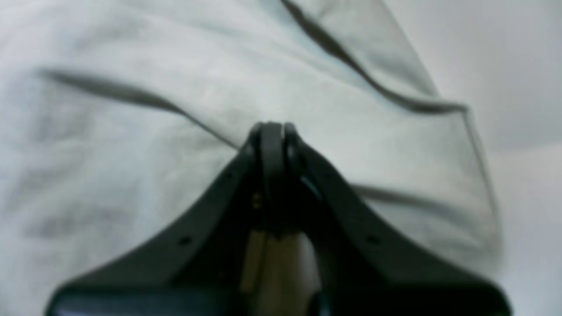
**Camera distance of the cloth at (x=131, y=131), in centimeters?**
13.3 centimeters

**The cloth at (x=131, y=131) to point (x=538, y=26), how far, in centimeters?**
22.8 centimeters

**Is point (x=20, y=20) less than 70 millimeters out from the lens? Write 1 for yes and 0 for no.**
0

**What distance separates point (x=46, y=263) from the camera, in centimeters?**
11.9 centimeters

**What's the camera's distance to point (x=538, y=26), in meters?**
0.126 meters

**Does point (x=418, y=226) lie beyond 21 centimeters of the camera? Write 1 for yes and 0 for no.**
0

